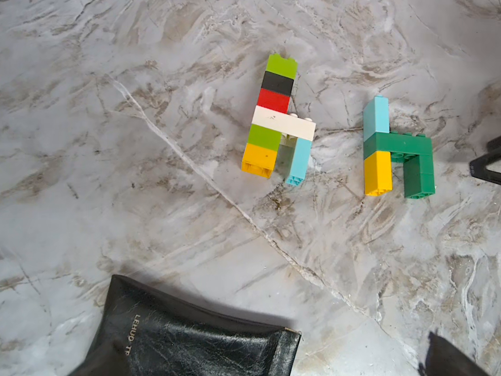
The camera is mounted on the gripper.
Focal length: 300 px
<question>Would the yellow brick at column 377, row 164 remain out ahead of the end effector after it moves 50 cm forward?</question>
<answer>No</answer>
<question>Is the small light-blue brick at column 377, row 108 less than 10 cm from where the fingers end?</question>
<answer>No</answer>
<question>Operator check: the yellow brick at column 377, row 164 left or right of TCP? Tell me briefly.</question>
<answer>Right, that's it.</answer>
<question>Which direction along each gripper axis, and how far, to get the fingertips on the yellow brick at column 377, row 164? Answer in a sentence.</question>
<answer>Go 10.6 cm to the right, 3.7 cm down and 22.6 cm forward.</answer>
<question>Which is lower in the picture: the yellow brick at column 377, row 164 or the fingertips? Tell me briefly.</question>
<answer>In the picture, the fingertips appear lower than the yellow brick at column 377, row 164.</answer>
